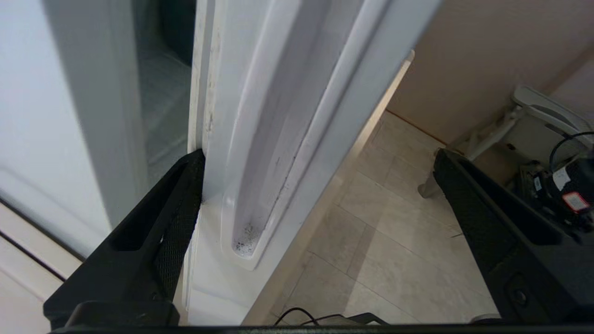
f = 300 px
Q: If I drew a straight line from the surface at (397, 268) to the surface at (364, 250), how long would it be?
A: approx. 18 cm
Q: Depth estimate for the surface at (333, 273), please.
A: approx. 130 cm
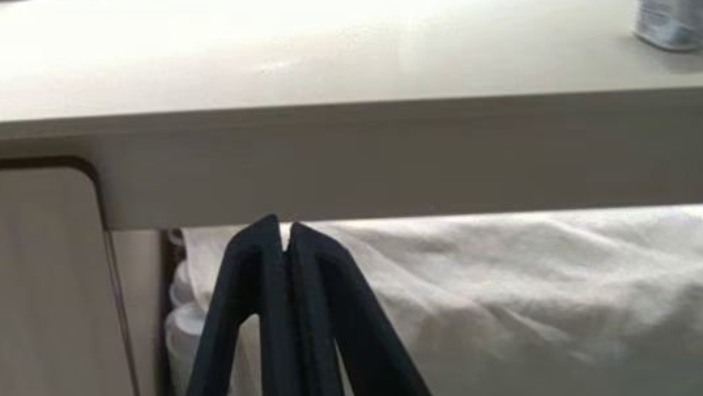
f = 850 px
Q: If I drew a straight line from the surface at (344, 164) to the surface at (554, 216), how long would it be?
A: approx. 41 cm
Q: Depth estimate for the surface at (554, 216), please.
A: approx. 96 cm
